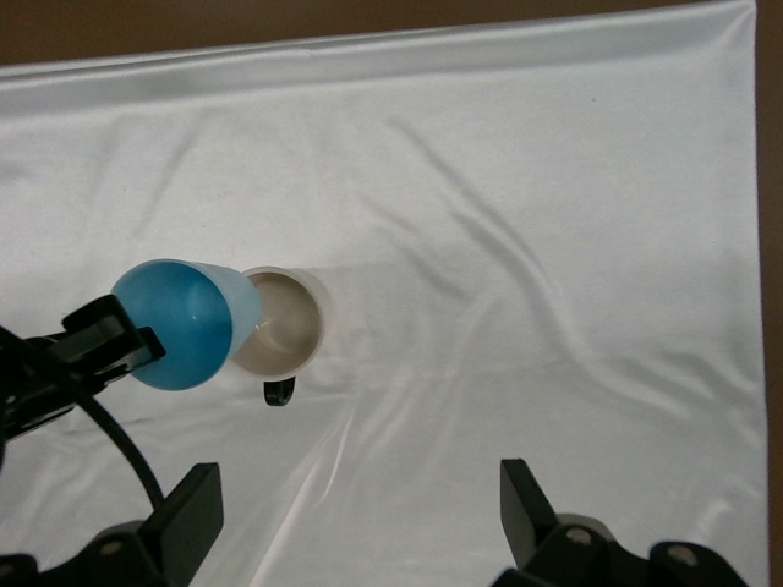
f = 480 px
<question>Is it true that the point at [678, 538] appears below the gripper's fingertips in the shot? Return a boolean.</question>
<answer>true</answer>
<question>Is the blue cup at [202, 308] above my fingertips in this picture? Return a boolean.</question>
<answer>true</answer>
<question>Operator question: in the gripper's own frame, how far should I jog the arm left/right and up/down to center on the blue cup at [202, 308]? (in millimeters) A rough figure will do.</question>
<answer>left: 115 / up: 33</answer>
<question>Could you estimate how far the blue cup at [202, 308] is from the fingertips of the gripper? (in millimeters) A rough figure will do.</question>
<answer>197</answer>
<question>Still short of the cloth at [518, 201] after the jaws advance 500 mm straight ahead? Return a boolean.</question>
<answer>false</answer>
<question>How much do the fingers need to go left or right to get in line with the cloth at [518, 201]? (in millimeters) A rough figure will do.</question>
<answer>right: 134</answer>
